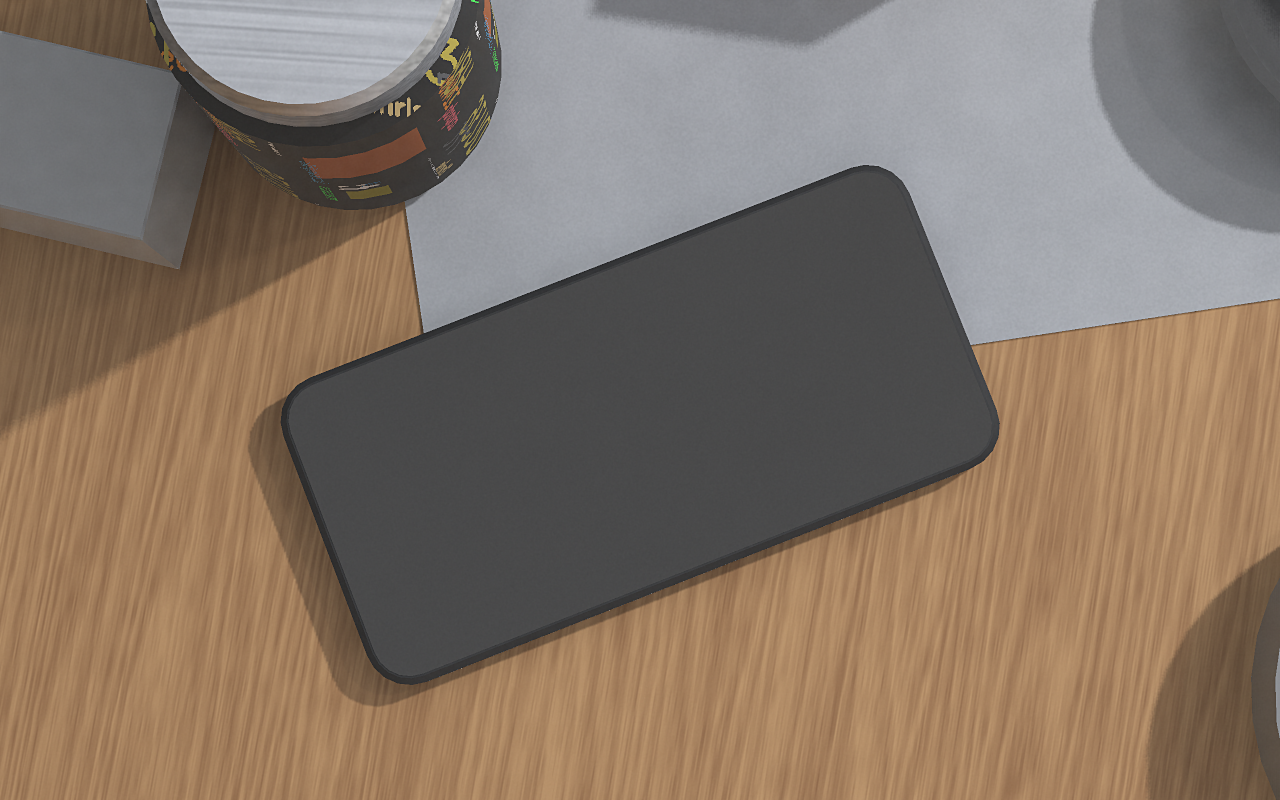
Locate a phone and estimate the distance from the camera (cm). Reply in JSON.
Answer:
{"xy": [639, 424], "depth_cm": 62.1}

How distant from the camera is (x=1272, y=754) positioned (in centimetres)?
61.1

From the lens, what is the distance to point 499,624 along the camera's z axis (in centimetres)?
61.8

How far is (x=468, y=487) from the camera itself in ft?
2.04

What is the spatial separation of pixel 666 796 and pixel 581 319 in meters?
0.11

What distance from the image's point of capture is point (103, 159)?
58.6 centimetres

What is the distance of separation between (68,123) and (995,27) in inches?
8.34

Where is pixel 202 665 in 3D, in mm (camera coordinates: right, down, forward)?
(-99, 60, 626)

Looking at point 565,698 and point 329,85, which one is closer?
point 329,85

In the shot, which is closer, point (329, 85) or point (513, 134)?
point (329, 85)

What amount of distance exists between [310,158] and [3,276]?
111 mm

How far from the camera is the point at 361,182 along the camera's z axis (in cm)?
59.1

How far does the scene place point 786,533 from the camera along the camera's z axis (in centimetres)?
61.9

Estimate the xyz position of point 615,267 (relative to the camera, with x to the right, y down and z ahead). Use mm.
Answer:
(-6, -30, 624)

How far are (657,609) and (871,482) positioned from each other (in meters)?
0.06

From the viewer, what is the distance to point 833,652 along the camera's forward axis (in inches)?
24.64

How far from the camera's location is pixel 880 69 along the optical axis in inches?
25.05
